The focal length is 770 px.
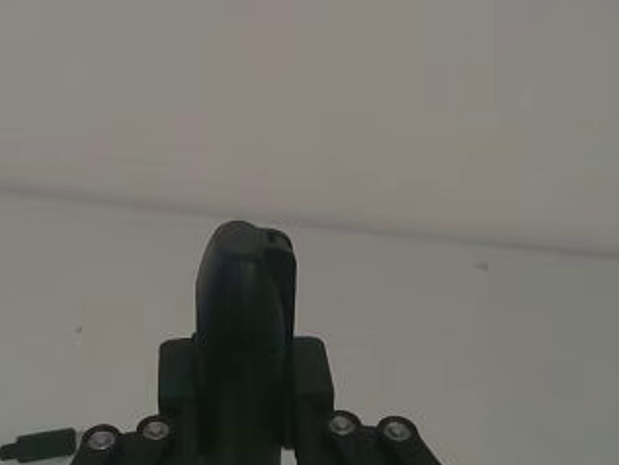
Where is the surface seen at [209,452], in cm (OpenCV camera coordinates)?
(-2.0, 4.4, 15.3)

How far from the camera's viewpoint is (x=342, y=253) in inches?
21.68

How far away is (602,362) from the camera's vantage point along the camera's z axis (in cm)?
46.5

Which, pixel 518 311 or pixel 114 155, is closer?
pixel 518 311

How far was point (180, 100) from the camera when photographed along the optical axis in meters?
0.574

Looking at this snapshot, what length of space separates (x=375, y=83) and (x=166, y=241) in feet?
0.611

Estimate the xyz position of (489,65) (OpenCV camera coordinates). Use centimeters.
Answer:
(12.0, -11.4, 53.9)

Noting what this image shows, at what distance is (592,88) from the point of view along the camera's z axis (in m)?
0.541

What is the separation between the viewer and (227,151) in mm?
589

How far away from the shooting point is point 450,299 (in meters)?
0.509

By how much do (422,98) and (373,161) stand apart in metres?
0.059

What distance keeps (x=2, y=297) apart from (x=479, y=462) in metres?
0.293

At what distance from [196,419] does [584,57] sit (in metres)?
0.456

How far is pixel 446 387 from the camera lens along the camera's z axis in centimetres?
42.9

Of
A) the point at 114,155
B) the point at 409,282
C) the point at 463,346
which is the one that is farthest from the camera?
the point at 114,155

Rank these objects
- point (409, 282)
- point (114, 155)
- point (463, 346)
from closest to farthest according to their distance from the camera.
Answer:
point (463, 346) < point (409, 282) < point (114, 155)

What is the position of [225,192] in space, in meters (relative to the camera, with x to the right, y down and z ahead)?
(-0.067, -0.032, 0.607)

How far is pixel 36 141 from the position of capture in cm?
60.5

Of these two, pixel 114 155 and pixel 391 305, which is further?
pixel 114 155

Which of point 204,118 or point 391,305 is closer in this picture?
point 391,305

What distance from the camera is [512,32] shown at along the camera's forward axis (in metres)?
0.527

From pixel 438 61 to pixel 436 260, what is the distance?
0.451 ft

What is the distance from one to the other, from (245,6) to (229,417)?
0.432 m
